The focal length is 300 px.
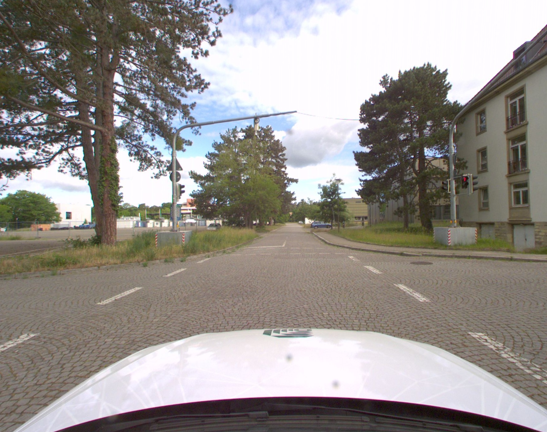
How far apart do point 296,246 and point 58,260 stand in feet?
38.1

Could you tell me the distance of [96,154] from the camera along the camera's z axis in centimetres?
1653

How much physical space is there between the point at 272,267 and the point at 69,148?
46.9ft

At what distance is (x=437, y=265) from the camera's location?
9.28 metres

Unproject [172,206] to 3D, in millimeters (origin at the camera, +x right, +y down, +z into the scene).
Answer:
(-5217, -509, 15607)

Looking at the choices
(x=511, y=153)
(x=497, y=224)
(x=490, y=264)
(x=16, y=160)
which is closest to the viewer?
(x=490, y=264)

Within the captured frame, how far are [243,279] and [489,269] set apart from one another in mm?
6965

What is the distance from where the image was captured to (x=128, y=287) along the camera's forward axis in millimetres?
7308

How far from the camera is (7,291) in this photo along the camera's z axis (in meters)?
7.39

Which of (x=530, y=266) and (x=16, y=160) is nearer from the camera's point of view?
(x=530, y=266)

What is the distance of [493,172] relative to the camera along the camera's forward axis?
987 inches

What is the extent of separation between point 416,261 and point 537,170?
1754 cm

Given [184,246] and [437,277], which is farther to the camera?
[184,246]

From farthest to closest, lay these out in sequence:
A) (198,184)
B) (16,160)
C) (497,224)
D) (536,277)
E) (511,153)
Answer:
(198,184), (497,224), (511,153), (16,160), (536,277)

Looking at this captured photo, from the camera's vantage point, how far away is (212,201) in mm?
56298

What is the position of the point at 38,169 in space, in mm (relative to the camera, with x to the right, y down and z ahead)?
(-13622, -2665, 17832)

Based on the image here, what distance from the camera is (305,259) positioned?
1173 centimetres

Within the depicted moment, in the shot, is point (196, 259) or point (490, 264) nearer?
point (490, 264)

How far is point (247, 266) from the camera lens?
10.1 m

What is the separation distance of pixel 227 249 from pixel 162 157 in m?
8.66

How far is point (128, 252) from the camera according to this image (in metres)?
12.6

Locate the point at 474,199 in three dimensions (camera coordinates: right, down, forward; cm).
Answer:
(1927, -153, 2793)

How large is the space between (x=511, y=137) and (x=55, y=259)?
30.0m
